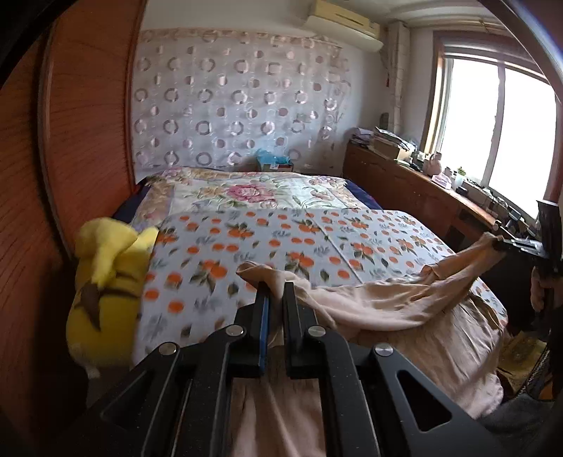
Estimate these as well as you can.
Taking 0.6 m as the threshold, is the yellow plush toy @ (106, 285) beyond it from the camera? No
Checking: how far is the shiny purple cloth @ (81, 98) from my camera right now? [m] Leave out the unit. No shiny purple cloth visible
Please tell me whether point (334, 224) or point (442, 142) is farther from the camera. point (442, 142)
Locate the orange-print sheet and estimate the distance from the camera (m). (267, 243), 0.35 m
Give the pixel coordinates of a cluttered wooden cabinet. (422, 190)
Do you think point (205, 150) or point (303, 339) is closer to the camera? point (303, 339)
